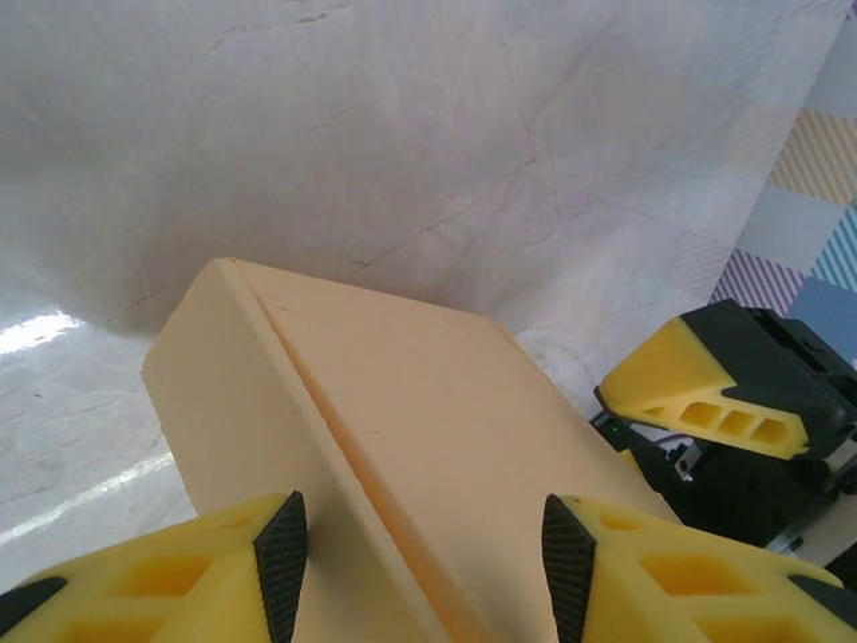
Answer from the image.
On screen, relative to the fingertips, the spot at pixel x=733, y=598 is lower.
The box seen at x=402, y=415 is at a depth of 128 mm.
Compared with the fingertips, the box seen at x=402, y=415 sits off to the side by 5 mm to the left.
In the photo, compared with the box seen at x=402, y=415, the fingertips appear lower.
